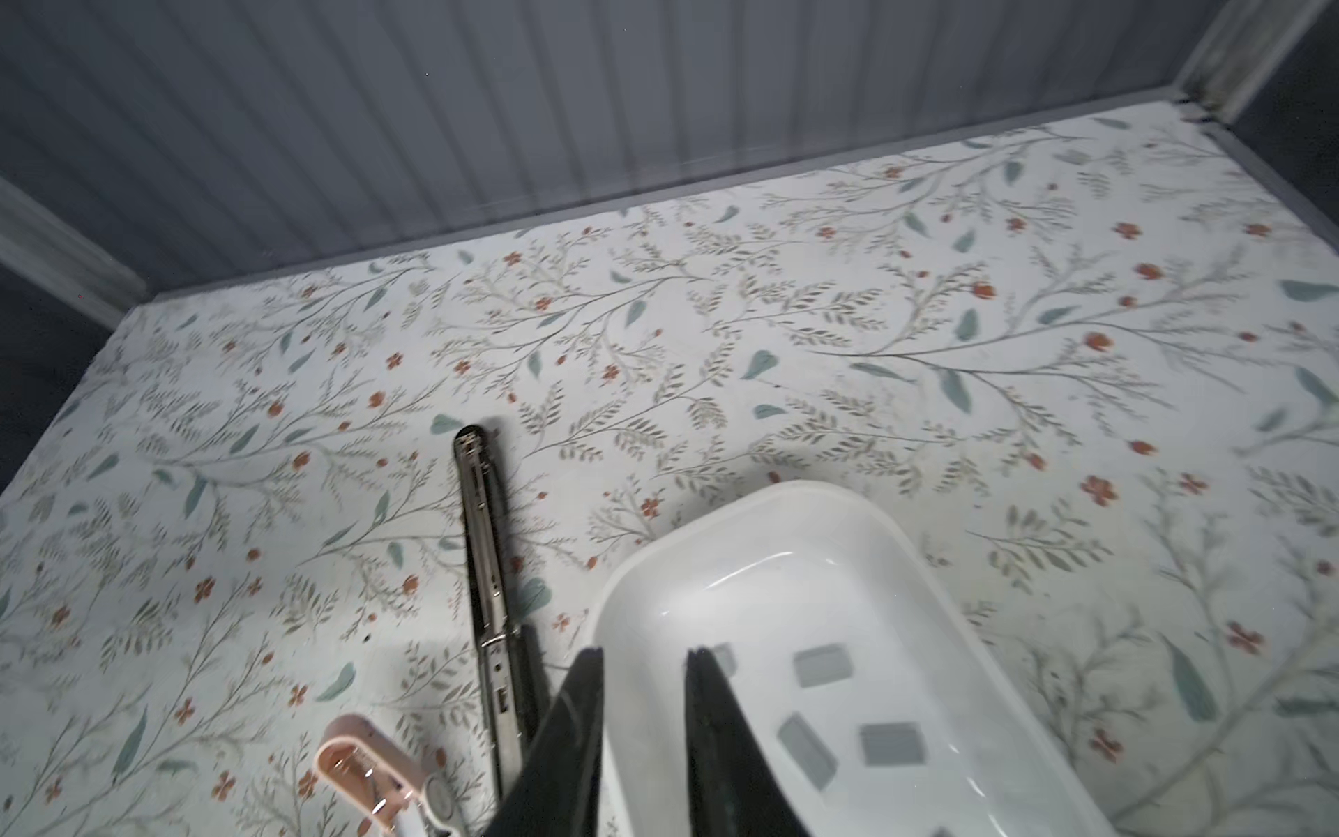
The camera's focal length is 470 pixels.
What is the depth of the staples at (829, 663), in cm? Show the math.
Real span ≈ 3.0 cm
Opposite edges: (795, 672), (850, 658)
Span in the image = √((850 - 795)² + (672 - 658)²) = 57 px
Depth = focal length · real span / span in the image = 470 · 3.0 / 57 = 24.7 cm
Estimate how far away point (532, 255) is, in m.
0.474
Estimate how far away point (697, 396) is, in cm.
35.7
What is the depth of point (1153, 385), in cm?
29.5
